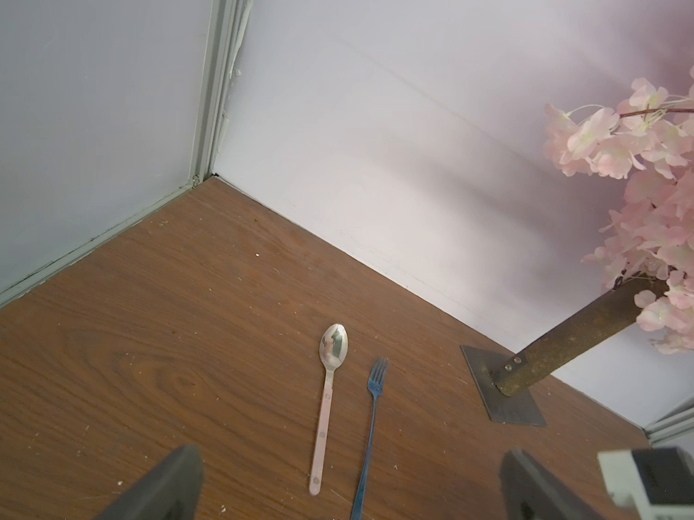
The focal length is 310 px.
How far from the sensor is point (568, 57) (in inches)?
18.48

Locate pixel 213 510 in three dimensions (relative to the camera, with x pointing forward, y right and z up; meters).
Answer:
(0.275, -0.123, -0.217)

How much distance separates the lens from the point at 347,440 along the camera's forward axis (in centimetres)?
38.2

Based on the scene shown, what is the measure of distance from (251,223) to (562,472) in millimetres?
696

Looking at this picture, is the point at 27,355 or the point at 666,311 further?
the point at 666,311

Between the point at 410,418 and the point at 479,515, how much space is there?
13.9cm

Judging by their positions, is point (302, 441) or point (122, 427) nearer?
point (122, 427)

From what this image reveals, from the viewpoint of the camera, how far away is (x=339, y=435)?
15.00 inches

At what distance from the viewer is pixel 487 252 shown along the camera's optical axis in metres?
0.625

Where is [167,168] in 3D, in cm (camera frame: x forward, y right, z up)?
(54.3, -30.8, 14.5)

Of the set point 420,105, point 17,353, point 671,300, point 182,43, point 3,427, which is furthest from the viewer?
point 420,105

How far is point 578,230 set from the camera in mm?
578

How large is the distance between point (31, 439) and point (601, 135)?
1.796ft

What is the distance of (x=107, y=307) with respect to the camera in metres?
0.360

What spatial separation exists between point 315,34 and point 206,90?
0.665 ft

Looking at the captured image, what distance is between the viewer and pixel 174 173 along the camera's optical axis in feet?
1.860

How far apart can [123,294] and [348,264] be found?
39.2 cm

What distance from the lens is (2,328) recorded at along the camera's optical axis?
0.983 feet

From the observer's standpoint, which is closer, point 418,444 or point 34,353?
point 34,353

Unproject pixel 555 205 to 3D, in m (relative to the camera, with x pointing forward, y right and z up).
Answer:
(0.565, 0.375, 0.091)

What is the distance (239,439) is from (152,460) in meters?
0.080

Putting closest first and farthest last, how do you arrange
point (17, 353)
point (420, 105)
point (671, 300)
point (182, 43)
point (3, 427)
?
point (3, 427) → point (17, 353) → point (671, 300) → point (182, 43) → point (420, 105)

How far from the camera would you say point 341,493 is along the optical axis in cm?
33.6
